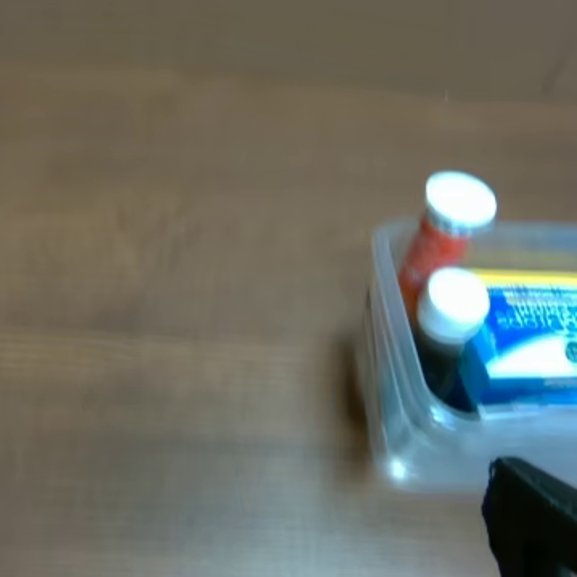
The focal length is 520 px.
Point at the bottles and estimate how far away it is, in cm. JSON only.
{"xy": [457, 306], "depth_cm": 24.2}
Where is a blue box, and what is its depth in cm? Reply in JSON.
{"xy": [563, 328], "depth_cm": 29.0}
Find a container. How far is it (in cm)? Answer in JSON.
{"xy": [394, 434], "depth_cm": 26.8}
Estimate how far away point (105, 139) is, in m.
0.501
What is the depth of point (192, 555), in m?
0.270
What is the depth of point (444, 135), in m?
0.546
